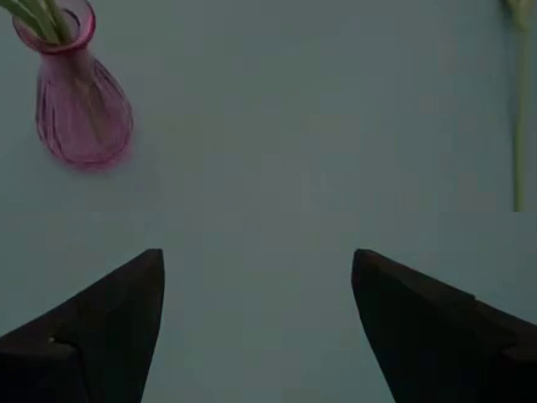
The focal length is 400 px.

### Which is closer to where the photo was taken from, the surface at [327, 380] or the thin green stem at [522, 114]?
the surface at [327, 380]

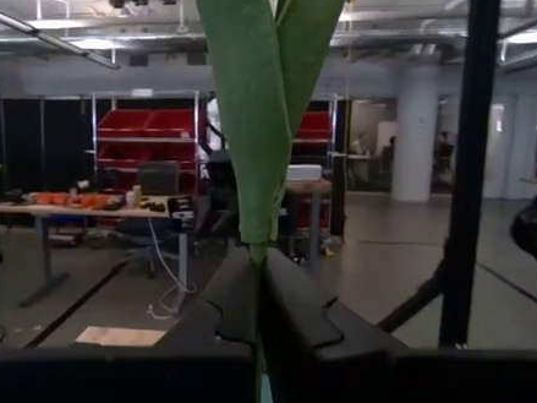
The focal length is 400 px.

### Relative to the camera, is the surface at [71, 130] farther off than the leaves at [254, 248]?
yes

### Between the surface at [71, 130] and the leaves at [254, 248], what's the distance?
465.8 centimetres

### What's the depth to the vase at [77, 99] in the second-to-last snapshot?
21.1 centimetres

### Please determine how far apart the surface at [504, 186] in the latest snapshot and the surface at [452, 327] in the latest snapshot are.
523.3 centimetres

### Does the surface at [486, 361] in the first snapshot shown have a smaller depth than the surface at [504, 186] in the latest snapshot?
yes

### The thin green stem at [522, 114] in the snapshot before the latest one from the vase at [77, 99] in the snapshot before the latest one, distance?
43.1 centimetres

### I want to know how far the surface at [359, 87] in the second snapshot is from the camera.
529.1 centimetres

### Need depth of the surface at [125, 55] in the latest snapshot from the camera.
492.1 centimetres

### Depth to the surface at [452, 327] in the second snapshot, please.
73.6 centimetres

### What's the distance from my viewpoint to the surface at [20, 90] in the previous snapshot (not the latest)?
28.8 centimetres

